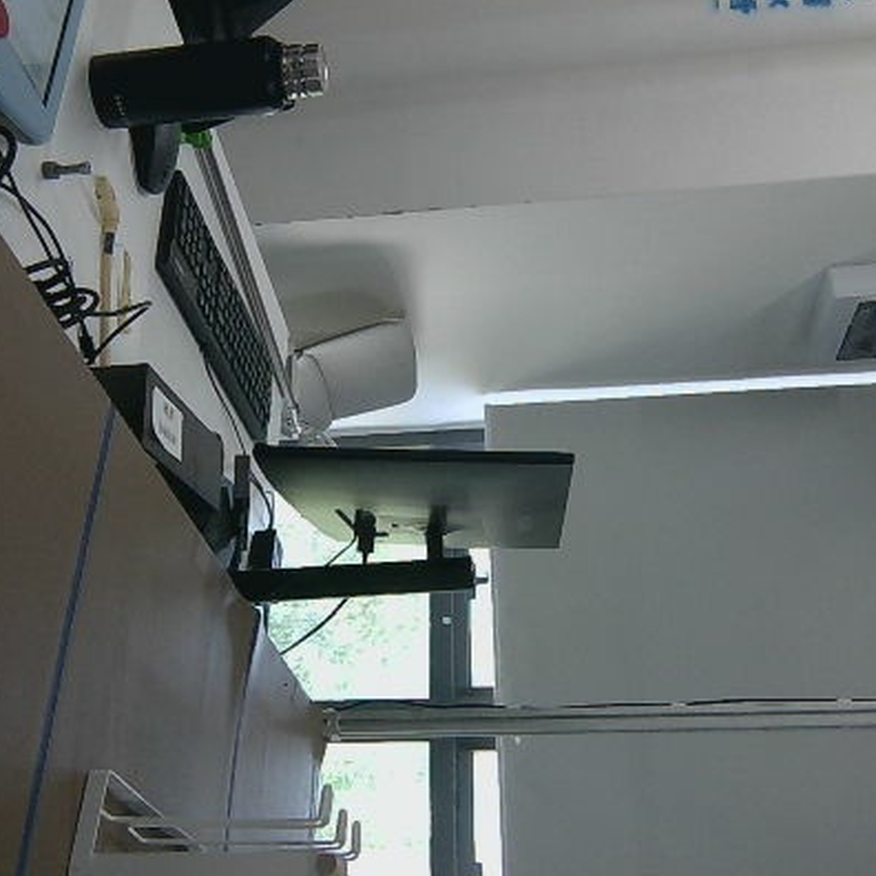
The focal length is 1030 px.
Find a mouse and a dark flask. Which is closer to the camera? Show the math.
Mouse: at (151, 142), depth ≈ 109.8 cm
Dark flask: at (222, 78), depth ≈ 98.4 cm
Comparison: 98.4 < 109.8
Closer to the camera: dark flask
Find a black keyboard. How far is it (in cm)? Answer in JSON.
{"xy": [191, 266], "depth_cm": 122.3}
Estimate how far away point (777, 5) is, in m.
2.218
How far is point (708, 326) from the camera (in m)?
2.649
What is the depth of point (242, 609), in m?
1.064
